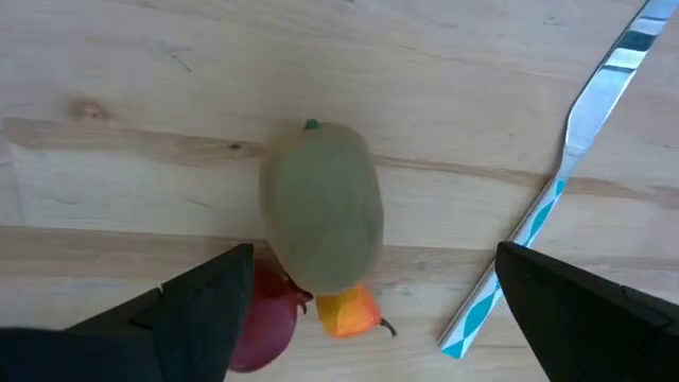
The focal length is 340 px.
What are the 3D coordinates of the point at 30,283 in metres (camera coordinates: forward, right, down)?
(0.163, -0.149, 0.043)

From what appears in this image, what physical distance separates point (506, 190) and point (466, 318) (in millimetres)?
79

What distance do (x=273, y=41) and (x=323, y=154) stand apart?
0.055 metres

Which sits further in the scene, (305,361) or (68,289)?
(305,361)

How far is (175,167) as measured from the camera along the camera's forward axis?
15.2cm

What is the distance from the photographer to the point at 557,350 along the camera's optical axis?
3.15 inches

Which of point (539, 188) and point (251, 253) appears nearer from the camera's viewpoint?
point (251, 253)

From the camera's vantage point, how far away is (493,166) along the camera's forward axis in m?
0.175

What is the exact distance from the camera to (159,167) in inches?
5.94

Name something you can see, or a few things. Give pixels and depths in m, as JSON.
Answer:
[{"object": "blue-handled knife", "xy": [557, 196], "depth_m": 0.180}, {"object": "dark-red fruit", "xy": [260, 329], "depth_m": 0.144}, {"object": "olive-brown oval fruit", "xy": [323, 205], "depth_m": 0.121}]

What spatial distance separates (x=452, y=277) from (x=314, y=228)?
112 millimetres

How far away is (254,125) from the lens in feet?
0.493

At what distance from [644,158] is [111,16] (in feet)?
0.870

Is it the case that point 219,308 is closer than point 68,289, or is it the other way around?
point 219,308

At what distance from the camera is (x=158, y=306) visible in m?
0.066

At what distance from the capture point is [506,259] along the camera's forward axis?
0.327ft

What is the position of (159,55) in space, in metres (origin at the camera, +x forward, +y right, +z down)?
(0.135, -0.072, -0.055)

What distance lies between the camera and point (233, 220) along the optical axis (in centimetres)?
16.6
